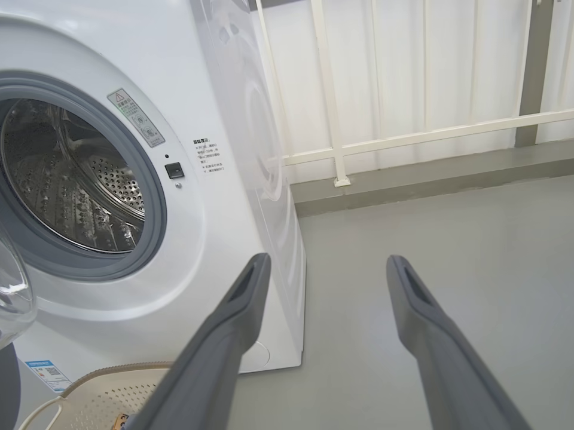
Straight-line distance, the spot at (x=354, y=237) to the spot at (x=457, y=77) (centimetres)? Roughly is fine.
71 centimeters

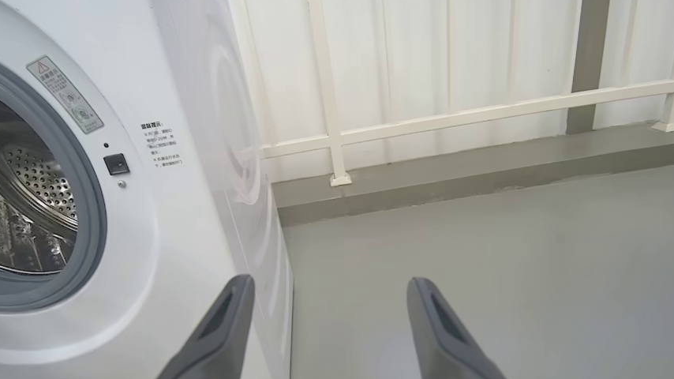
Straight-line distance, the spot at (x=578, y=78) to the spot at (x=343, y=240) (centimetres)? Roughly is fine.
84 centimeters

